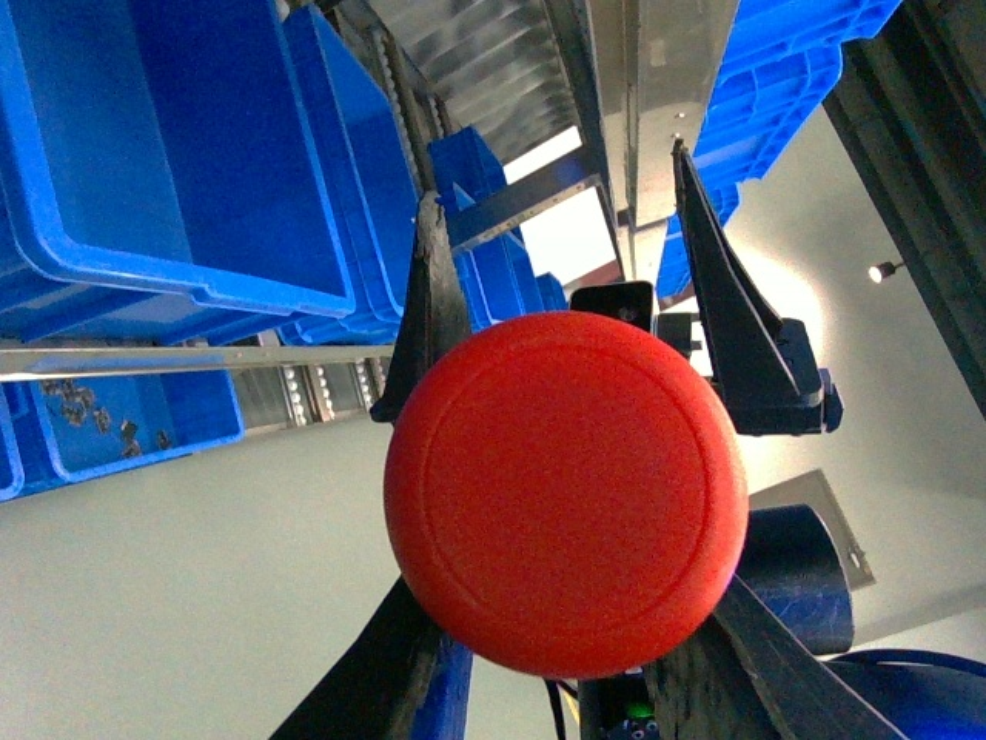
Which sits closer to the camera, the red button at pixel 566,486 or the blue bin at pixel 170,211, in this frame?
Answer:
The red button.
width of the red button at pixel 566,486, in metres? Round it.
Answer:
Roughly 0.04 metres.
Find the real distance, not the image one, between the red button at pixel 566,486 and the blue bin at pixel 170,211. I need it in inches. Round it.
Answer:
Roughly 26 inches.
